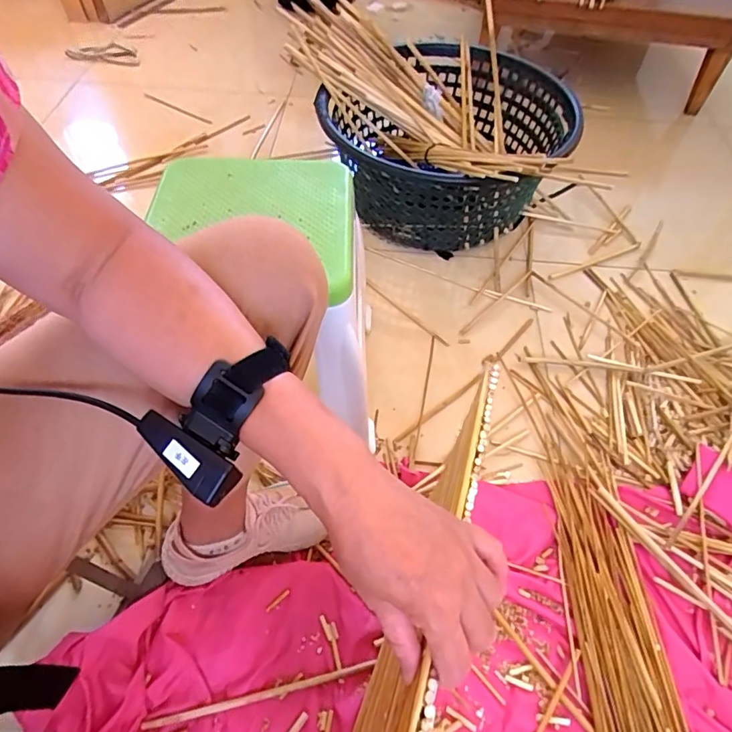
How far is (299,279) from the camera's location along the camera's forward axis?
362 millimetres

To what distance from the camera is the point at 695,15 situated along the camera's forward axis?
112.3cm

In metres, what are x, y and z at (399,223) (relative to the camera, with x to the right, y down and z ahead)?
(0.068, -0.289, 0.982)

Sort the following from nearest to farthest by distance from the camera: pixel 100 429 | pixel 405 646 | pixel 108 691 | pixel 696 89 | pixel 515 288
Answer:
1. pixel 405 646
2. pixel 100 429
3. pixel 108 691
4. pixel 515 288
5. pixel 696 89

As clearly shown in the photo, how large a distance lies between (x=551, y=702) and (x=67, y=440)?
596 mm

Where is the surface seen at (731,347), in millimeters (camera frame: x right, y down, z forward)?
(661, -33, 877)

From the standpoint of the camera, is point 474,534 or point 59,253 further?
point 474,534

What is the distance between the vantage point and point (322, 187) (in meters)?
0.608

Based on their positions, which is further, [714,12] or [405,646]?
[714,12]

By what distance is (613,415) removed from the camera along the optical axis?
2.627 feet

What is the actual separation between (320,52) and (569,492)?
96.0cm

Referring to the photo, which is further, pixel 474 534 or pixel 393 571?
pixel 474 534

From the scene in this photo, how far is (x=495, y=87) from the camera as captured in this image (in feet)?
3.677

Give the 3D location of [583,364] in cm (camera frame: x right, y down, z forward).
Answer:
(38.3, -0.3, 85.6)

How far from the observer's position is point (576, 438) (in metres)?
0.779

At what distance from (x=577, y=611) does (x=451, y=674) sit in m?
0.429

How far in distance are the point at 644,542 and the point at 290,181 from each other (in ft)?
2.236

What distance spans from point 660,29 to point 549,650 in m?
1.412

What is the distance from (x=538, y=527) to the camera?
688 mm

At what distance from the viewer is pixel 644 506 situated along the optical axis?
27.80 inches

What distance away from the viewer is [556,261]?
1026 millimetres

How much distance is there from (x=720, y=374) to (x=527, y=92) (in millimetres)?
707

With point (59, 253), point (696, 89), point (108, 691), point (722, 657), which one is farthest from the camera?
point (696, 89)
